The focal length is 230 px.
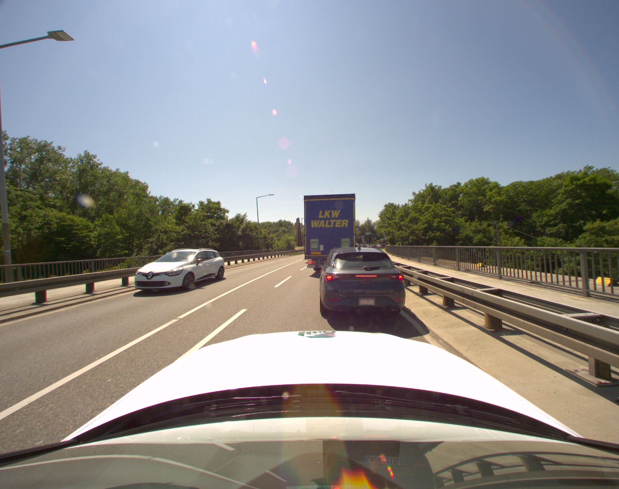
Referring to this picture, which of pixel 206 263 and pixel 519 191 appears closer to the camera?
pixel 206 263

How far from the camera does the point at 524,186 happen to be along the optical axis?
2213 inches

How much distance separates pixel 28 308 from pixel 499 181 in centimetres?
7404

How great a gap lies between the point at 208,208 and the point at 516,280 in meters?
34.7

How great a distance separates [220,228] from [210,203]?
690cm

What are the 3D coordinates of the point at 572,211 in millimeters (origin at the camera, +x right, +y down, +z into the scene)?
(53260, -6451, 47764)

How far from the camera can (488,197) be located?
172ft

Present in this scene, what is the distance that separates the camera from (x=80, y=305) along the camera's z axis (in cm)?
635

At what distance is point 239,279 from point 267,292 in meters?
3.76

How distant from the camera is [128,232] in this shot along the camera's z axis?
125 ft

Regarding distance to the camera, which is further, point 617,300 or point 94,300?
point 94,300

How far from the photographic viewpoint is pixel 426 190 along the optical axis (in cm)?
6148

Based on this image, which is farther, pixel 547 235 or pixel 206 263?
pixel 547 235

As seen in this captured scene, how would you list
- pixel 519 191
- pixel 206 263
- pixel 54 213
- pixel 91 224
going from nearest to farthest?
1. pixel 206 263
2. pixel 54 213
3. pixel 91 224
4. pixel 519 191

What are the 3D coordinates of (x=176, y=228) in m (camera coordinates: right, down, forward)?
(-16.32, -1.73, 27.61)

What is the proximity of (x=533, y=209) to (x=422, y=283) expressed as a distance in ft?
235

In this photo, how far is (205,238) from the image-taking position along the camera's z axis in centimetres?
2918

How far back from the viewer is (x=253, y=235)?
3342cm

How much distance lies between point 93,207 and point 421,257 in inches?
2831

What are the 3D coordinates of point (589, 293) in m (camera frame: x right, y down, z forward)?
(5.82, 1.04, 4.89)

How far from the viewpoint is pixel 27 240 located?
30.8 m

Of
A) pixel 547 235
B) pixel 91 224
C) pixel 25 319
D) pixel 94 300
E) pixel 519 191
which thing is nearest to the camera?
pixel 25 319

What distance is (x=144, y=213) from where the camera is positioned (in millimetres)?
36967
